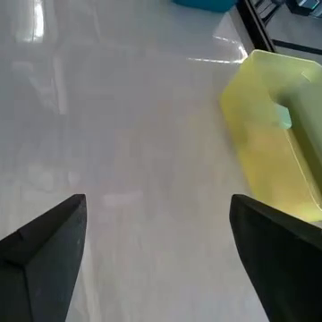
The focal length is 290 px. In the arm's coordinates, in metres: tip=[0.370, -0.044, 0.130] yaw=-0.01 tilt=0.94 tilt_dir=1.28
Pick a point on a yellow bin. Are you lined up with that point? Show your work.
Yellow bin: pixel (308, 134)
Going straight down, the gripper lands at: (79, 268)
Offset right in the picture ~ 0.275 m
Offset up in the picture ~ 0.176 m
Picture right, in the arm's axes = (cos(yaw), sin(yaw)) = (cos(-0.01), sin(-0.01)) = (1.000, -0.010)
Picture up, in the arm's axes = (-sin(yaw), cos(yaw)) = (0.010, 1.000)
Move = offset right * picture right + offset up * picture up = 0.275 * (1.000, -0.010) + 0.176 * (0.010, 1.000) = (0.277, 0.173) m
New position = tip + move = (0.370, -0.044) + (0.277, 0.173) = (0.647, 0.129) m
Length of the move = sqrt(0.277**2 + 0.173**2) = 0.327 m
Lined up (within 0.02 m)? 0.327 >= 0.02, so no
